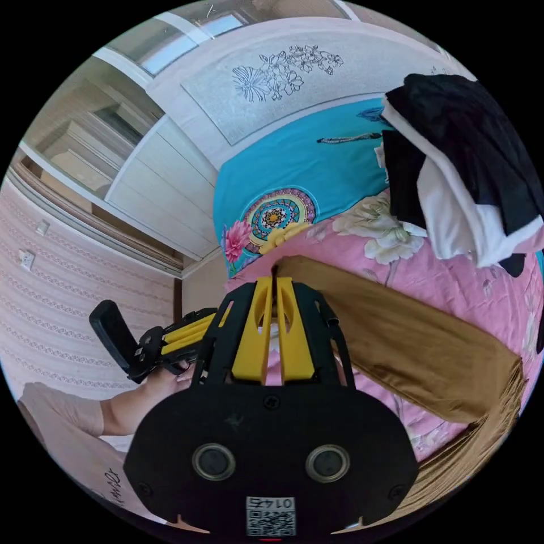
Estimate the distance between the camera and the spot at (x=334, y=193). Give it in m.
0.321

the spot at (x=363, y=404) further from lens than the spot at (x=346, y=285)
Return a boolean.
false

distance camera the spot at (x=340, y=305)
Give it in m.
0.236

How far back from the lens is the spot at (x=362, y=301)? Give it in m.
0.221

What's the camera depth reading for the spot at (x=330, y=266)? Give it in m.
0.272

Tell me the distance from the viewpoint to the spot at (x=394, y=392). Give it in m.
0.152

